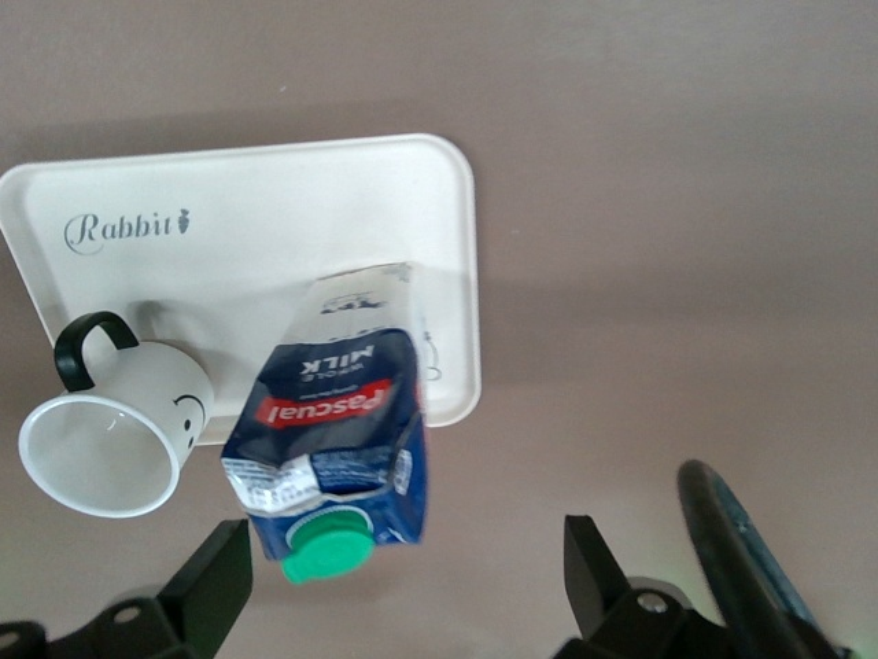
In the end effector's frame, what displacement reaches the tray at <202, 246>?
That's 151 mm left, 94 mm up and 210 mm forward.
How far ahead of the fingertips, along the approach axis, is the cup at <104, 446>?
Looks like 201 mm.
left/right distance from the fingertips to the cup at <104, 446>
Estimate: 222 mm left.
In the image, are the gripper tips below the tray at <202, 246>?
Yes.
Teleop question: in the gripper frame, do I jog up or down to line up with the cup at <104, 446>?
In the gripper frame, pointing straight at the cup at <104, 446> requires the gripper to move down.
